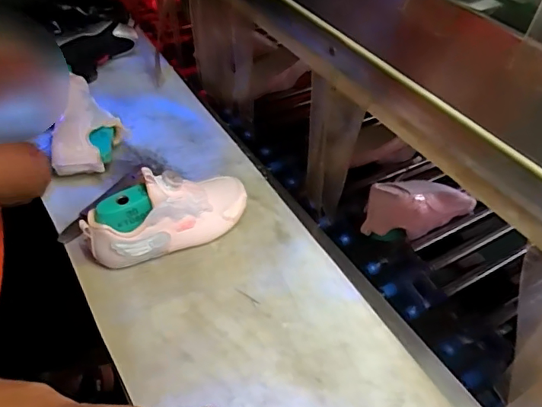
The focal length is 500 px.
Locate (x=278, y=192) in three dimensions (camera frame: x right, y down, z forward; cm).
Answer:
(1.1, -1.6, 71.1)

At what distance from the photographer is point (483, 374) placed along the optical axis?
21.89 inches

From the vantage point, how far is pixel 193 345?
519mm

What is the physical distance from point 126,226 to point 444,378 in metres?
0.380

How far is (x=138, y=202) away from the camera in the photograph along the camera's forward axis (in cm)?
55.3

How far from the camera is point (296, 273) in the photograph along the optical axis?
1.940 ft

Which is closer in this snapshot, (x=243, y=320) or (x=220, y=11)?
(x=243, y=320)

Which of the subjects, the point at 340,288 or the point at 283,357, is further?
the point at 340,288

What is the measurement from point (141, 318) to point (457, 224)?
1.531 feet

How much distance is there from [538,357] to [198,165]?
50.0cm

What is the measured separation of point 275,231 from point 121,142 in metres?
0.277

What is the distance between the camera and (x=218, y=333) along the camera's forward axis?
0.528 meters

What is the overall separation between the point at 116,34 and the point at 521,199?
2.490 ft

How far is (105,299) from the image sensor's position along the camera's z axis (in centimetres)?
54.9

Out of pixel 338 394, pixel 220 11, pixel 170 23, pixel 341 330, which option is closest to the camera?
pixel 338 394

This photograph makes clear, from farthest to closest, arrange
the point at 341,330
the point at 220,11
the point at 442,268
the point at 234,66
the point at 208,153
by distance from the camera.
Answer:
the point at 234,66 > the point at 220,11 > the point at 208,153 > the point at 442,268 > the point at 341,330

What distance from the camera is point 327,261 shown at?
61.6cm

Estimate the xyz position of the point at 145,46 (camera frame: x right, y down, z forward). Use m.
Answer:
(-0.240, -0.300, 0.958)

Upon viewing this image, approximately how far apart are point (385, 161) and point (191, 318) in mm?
427

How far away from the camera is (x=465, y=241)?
710 millimetres

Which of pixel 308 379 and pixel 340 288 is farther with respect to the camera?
pixel 340 288

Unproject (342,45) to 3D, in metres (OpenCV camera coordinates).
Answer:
(0.075, -0.167, 0.527)

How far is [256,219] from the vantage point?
65.5 centimetres
